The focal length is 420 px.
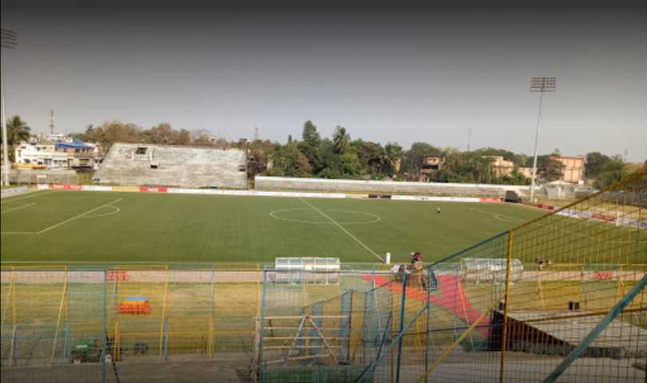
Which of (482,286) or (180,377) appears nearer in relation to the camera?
(180,377)

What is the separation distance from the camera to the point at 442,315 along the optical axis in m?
9.11

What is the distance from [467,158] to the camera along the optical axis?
73750mm

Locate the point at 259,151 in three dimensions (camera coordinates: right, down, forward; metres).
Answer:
(-12.12, -7.53, 79.31)

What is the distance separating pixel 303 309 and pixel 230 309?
11.4 feet

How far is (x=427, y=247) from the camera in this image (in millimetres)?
22500

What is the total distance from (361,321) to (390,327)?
157 centimetres

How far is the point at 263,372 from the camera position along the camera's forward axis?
516 cm

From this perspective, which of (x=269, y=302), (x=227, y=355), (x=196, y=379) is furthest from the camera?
(x=269, y=302)

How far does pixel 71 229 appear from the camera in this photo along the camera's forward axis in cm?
2289

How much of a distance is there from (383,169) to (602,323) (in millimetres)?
73503

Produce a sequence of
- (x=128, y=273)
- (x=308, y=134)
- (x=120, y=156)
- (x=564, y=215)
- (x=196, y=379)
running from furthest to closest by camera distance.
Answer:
1. (x=308, y=134)
2. (x=120, y=156)
3. (x=128, y=273)
4. (x=196, y=379)
5. (x=564, y=215)

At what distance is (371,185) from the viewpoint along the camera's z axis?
171 feet

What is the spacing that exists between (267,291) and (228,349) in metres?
2.86

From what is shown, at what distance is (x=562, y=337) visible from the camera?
6875mm

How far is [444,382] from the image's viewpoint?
5309 millimetres

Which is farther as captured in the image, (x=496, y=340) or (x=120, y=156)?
(x=120, y=156)

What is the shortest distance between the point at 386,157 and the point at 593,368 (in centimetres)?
6928

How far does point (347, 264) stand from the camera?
17359 mm

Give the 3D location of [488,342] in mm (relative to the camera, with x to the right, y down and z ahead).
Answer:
(3248, 2972, 8281)

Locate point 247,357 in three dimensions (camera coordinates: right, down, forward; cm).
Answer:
(-131, 286, 723)

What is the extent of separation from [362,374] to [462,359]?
269cm

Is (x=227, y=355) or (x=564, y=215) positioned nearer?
(x=564, y=215)
